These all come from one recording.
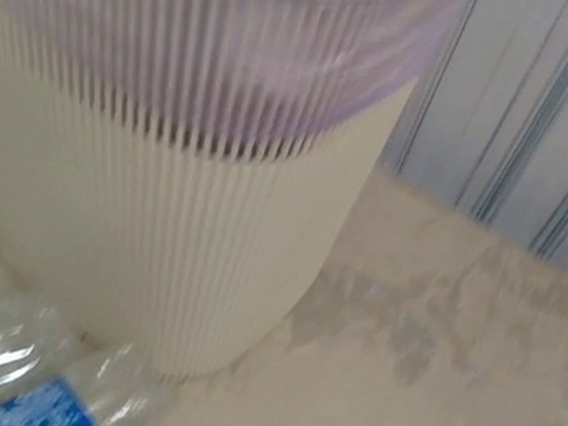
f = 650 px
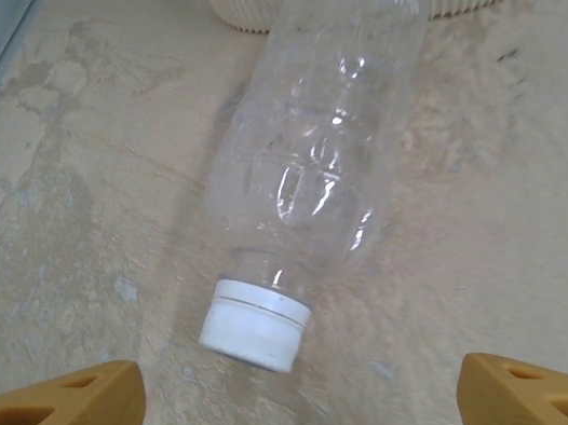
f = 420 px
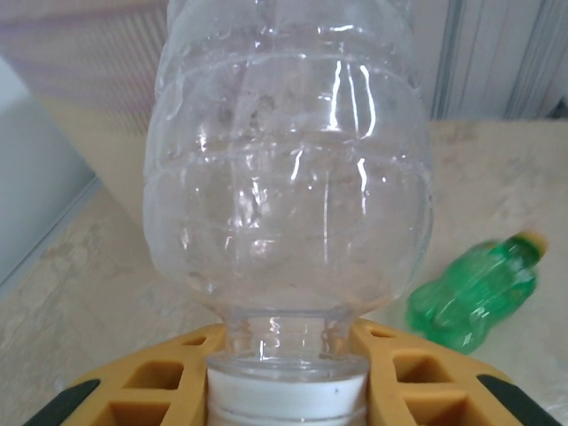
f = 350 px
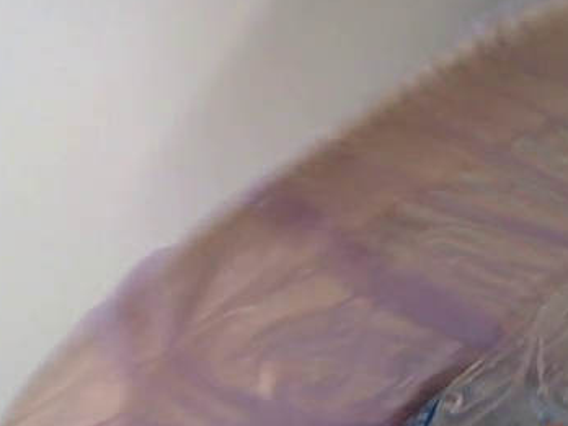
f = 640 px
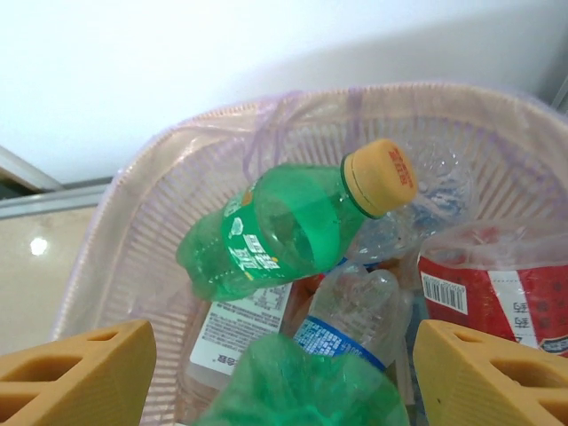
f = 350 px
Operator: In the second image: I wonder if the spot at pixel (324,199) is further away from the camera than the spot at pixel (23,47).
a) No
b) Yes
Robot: a)
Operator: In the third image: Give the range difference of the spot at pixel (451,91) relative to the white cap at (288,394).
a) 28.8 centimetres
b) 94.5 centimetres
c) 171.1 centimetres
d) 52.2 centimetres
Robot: d)
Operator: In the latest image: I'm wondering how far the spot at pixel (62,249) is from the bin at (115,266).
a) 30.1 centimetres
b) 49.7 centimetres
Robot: b)
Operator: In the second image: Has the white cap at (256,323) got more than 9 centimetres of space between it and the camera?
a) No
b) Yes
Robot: b)
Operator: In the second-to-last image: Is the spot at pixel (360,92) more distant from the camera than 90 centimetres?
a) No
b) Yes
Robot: a)
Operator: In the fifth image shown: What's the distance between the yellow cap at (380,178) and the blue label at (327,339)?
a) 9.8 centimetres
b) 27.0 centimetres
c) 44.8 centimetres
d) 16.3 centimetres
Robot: a)
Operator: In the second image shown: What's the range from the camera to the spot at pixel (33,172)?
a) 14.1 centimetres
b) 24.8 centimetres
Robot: b)
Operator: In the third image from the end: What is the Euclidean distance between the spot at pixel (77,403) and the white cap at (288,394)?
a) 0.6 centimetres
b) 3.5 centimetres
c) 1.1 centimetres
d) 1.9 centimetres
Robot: b)
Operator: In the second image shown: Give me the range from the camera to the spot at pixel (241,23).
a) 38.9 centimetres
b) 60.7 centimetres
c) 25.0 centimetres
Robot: c)
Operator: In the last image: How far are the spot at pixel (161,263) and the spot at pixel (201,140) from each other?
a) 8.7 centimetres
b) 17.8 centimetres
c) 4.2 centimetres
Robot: a)
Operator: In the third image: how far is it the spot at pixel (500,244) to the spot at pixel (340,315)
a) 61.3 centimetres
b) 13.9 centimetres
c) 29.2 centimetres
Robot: c)
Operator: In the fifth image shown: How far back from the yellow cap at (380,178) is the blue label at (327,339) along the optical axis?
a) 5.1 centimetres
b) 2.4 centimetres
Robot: a)
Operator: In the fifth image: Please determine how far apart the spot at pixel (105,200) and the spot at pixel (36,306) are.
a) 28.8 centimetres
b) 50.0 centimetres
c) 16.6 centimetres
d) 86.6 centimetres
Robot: b)
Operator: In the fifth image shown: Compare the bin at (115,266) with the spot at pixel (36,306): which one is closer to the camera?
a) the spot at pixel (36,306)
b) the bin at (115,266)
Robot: b)
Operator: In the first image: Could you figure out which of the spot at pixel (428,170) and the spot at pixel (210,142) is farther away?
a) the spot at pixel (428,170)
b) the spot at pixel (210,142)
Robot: a)
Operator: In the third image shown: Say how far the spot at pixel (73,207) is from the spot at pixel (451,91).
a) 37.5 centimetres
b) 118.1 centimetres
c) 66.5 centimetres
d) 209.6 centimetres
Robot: c)
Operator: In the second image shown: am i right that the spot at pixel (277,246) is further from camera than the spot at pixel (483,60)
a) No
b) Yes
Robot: a)
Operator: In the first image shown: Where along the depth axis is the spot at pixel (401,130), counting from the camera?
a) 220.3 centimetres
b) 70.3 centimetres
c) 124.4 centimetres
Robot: b)
